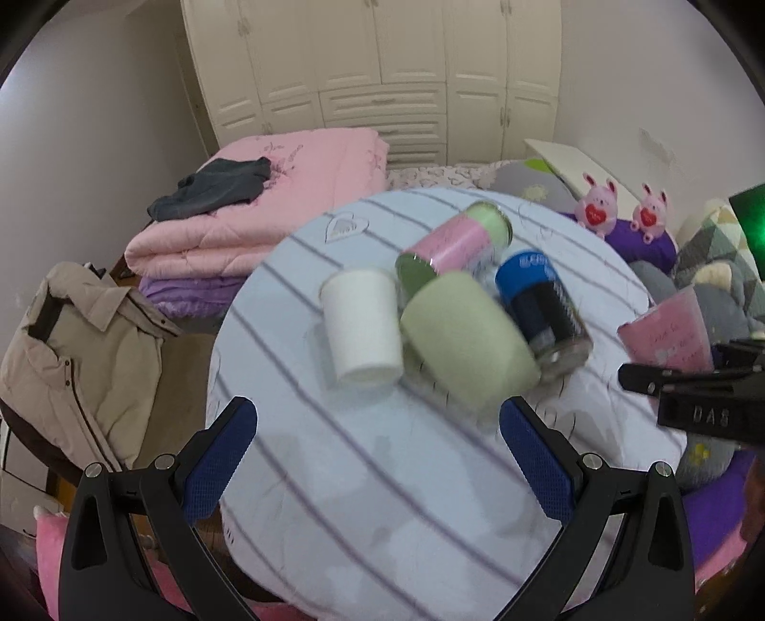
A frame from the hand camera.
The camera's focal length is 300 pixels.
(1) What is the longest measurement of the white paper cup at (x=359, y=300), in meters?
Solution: 0.093 meters
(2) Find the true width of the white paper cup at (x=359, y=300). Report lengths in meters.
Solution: 0.056 meters
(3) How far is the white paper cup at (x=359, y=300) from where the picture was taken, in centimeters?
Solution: 22.7 centimeters
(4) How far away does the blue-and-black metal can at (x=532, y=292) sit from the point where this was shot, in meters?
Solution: 0.224 meters
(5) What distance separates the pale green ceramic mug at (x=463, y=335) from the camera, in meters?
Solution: 0.196 meters
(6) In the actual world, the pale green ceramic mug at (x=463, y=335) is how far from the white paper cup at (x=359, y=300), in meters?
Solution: 0.083 meters
